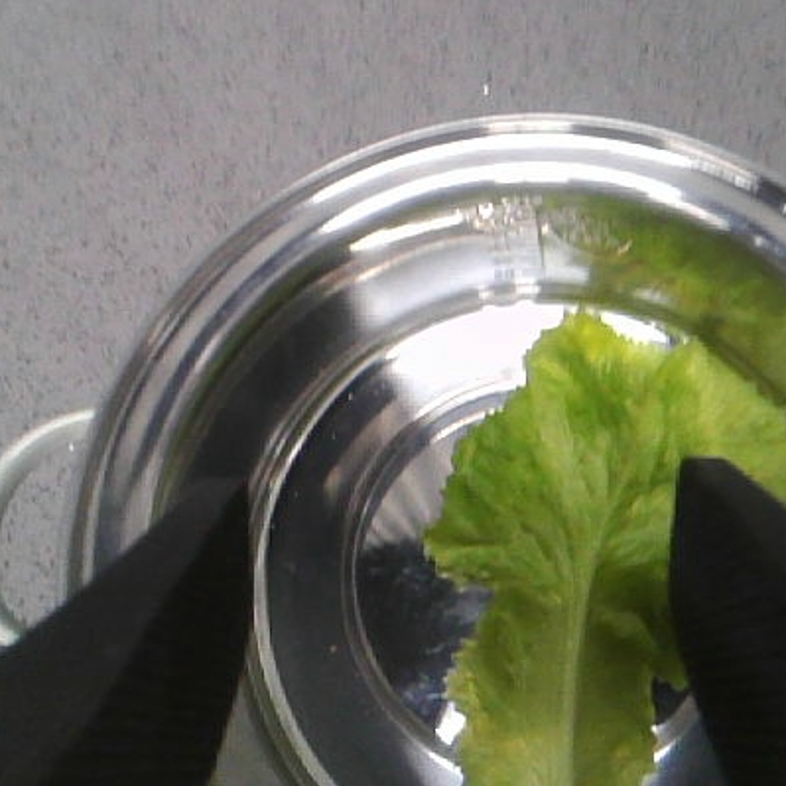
Is the lettuce leaf at (560, 495) positioned to the left or right of the gripper in this frame? Tell me briefly.
right
If the hand keeps moving straight where it points, how far until the fingertips are level with the lettuce leaf at (560, 495)? Tell me briefly.
16.4 centimeters in the pointing direction.
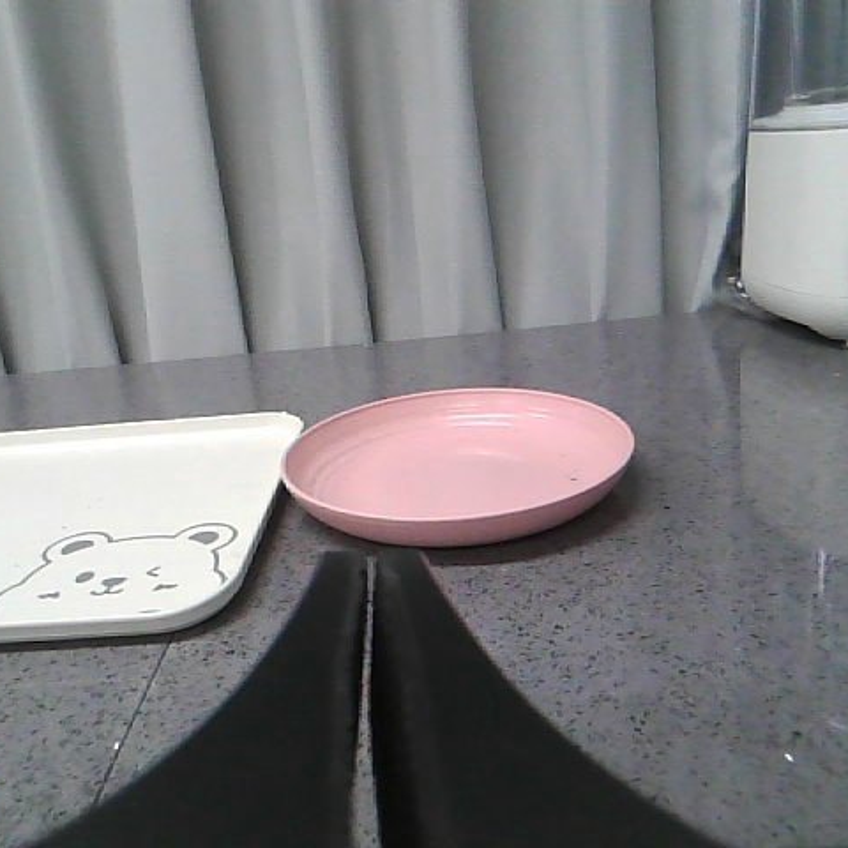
Is the large cream rectangular plastic tray positioned to the left or right of the gripper in this frame? Tell me briefly.
left
If the hand keeps moving straight where it points, how far until the fingertips are level with the large cream rectangular plastic tray? Tell me briefly.
33.3 centimeters in the pointing direction.
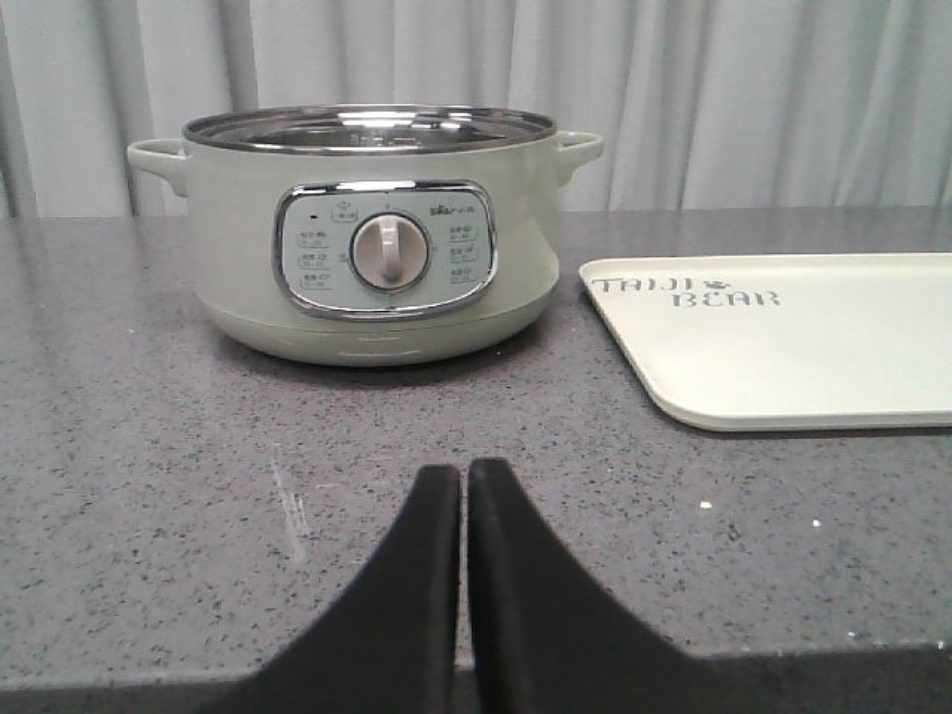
Is the large cream rectangular plastic tray positioned to the left or right of the gripper in this frame? Tell me briefly.
right
If the hand keeps moving straight where it points, how far until the fingertips are level with the large cream rectangular plastic tray? Tell me briefly.
32.9 centimeters in the pointing direction.
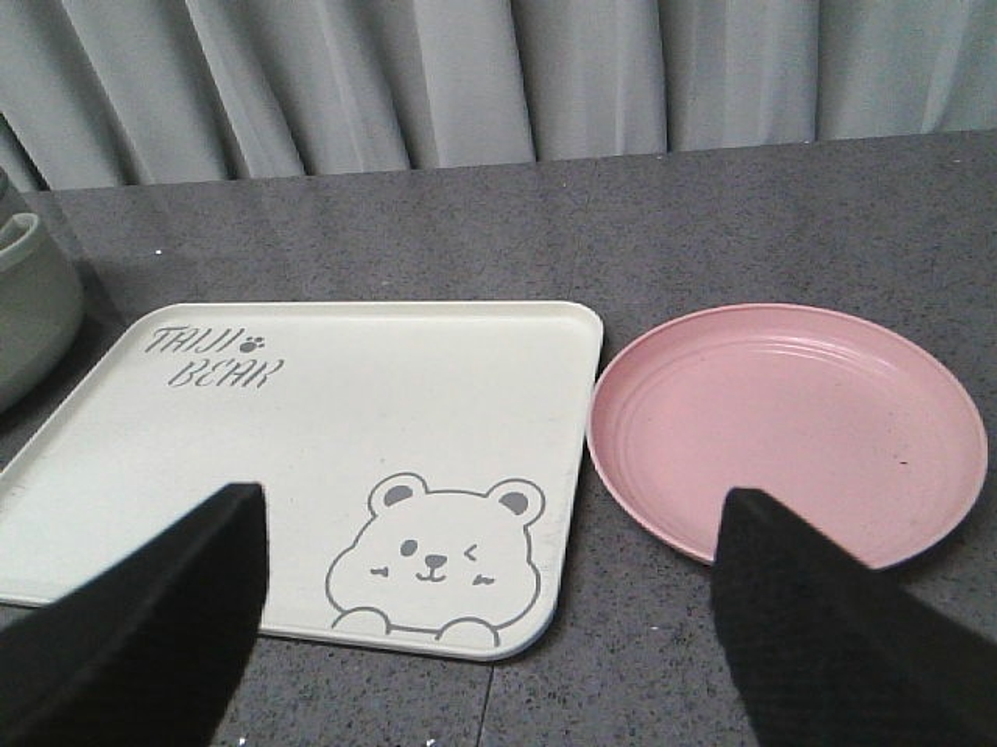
Is the tray at (410, 434) positioned to the left or right of the gripper in this frame? Tell me briefly.
left
If the hand keeps moving straight where it points, how far until the fingertips are level with the tray at (410, 434)? Tell me briefly.
33.4 centimeters in the pointing direction.
